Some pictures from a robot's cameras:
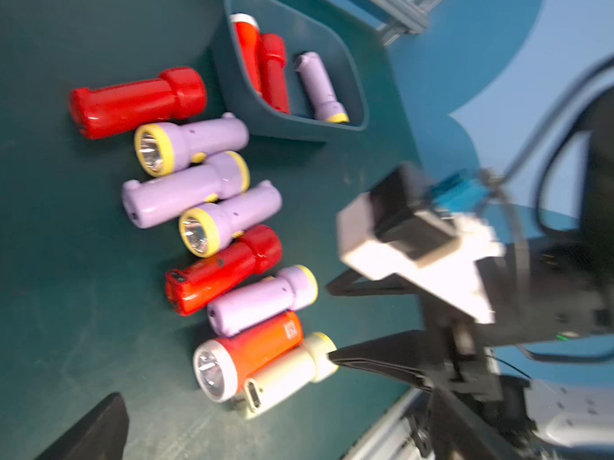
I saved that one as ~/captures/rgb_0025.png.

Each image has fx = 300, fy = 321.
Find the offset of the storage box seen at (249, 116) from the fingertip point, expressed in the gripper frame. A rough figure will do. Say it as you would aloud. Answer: Left by three centimetres / up by three centimetres / forward by thirty-one centimetres
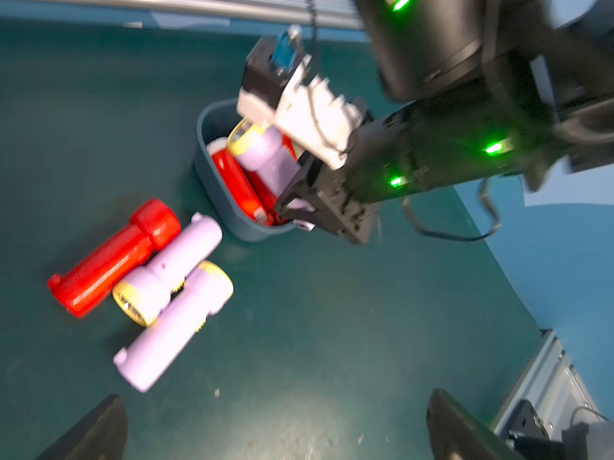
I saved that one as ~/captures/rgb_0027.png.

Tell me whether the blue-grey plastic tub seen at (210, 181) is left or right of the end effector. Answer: Left
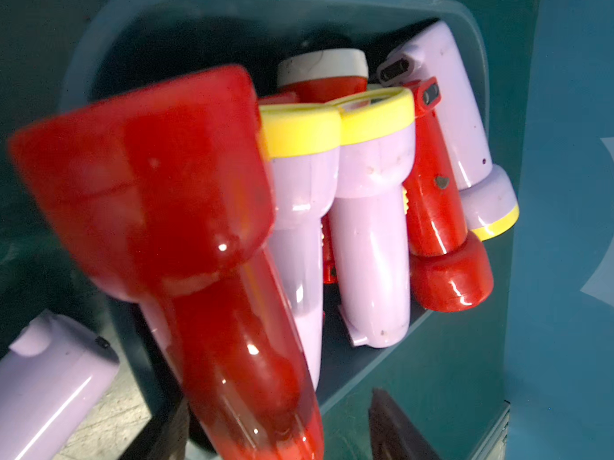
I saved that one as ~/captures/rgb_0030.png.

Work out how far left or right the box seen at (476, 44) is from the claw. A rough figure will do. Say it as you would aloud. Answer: Right by twelve centimetres
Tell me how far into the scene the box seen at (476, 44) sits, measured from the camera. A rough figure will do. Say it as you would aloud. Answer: Eighteen centimetres
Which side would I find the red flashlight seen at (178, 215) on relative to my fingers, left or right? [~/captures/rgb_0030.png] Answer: Left
